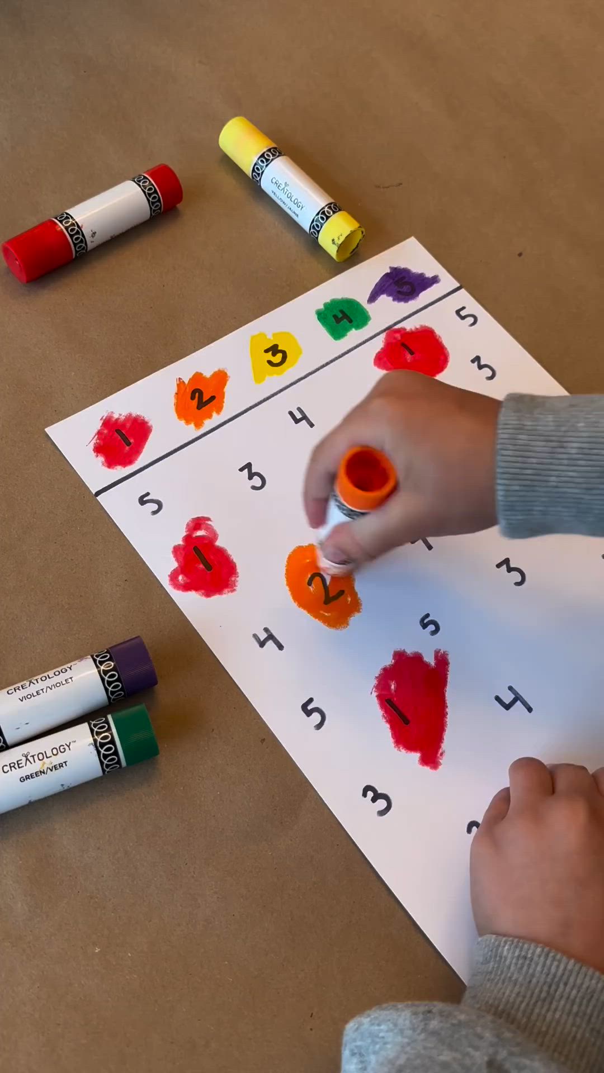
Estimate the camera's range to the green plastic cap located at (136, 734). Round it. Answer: The green plastic cap located at (136, 734) has a depth from the camera of 57 centimetres.
